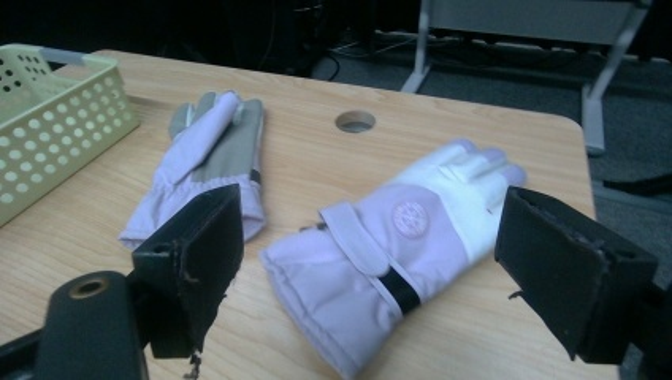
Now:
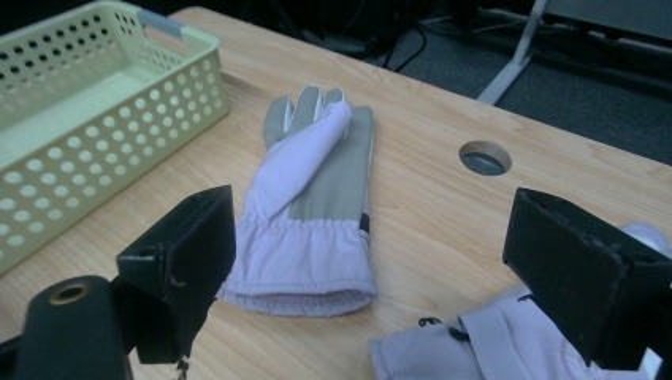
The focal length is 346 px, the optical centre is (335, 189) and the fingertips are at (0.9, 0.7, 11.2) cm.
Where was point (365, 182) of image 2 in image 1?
[254, 150]
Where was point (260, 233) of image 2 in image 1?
[167, 196]
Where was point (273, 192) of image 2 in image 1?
[176, 166]
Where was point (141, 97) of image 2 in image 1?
[49, 110]
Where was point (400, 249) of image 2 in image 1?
[288, 193]
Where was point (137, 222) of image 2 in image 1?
[58, 218]
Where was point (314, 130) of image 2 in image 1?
[207, 117]
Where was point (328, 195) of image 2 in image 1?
[223, 162]
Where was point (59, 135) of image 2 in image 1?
out of view
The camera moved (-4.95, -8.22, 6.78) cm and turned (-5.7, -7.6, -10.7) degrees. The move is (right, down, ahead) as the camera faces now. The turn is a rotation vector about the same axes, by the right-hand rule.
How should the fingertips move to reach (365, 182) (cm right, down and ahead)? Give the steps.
Match in image 1: (254, 150)
Lens distortion: small
Without the rotation = (254, 150) rotated by (5.7, 7.6, 10.7) degrees = (312, 106)
Parallax in y = 106 - 182 = -76 px
Pixels from centre = 106 - 189 = -83 px
Depth = (focal length · move down - pixels from centre · move ahead) / parallax = (346 · (-8.22) - (-83) · 6.78) / (-76) = (-2844.12 - (-562.74)) / (-76) = -2281.38 / (-76) = 30.0 cm
Right of the camera = (x - centre x) · depth / focal length = (365 - 335) · 30.0 / 346 = 2.6 cm
Down from the camera = (y - centre y) · depth / focal length = (182 - 189) · 30.0 / 346 = -0.6 cm
Offset = (right, down, depth) - fingertips = (2.6, -0.6, 30.0) - (0.9, 0.7, 11.2) = (1.7, -1.3, 18.8) cm
Is that point where the fingertips would close? no
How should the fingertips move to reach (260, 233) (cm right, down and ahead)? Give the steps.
Match in image 1: (167, 196)
Lens distortion: small
Without the rotation = (167, 196) rotated by (5.7, 7.6, 10.7) degrees = (224, 136)
Parallax in y = 136 - 233 = -97 px
Pixels from centre = 136 - 189 = -53 px
Depth = (focal length · move down - pixels from centre · move ahead) / parallax = (346 · (-8.22) - (-53) · 6.78) / (-97) = (-2844.12 - (-359.34)) / (-97) = -2484.78 / (-97) = 25.6 cm
Right of the camera = (x - centre x) · depth / focal length = (260 - 335) · 25.6 / 346 = -5.5 cm
Down from the camera = (y - centre y) · depth / focal length = (233 - 189) · 25.6 / 346 = 3.3 cm
Offset = (right, down, depth) - fingertips = (-5.5, 3.3, 25.6) - (0.9, 0.7, 11.2) = (-6.4, 2.6, 14.4) cm
Is that point where the fingertips would close? no
